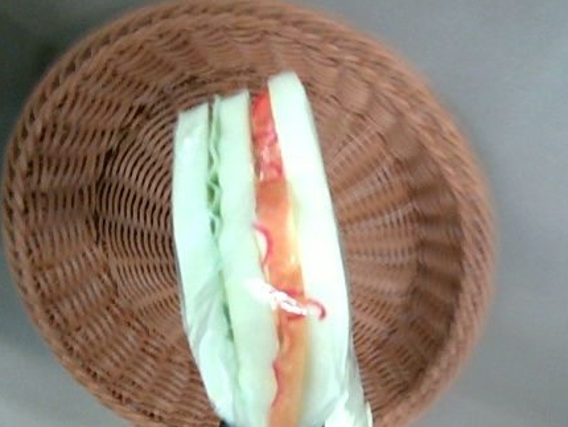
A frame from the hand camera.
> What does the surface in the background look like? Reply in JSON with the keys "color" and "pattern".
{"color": "grey", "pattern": "plain"}
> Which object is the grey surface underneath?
The grey surface is under the woven basket.
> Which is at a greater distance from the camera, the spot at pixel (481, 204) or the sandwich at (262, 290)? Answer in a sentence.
The more distant is the spot at pixel (481, 204).
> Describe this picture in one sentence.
A wrapped sandwich with white bread and green and orange-red fillings is seen from above over a round brown wicker basket on a plain grey surface.
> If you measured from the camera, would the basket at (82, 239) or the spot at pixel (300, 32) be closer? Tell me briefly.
The spot at pixel (300, 32), it seems.
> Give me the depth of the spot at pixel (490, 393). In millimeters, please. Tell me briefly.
Estimated at 360 millimeters.
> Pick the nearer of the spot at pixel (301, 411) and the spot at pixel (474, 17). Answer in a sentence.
I'd say the spot at pixel (301, 411).
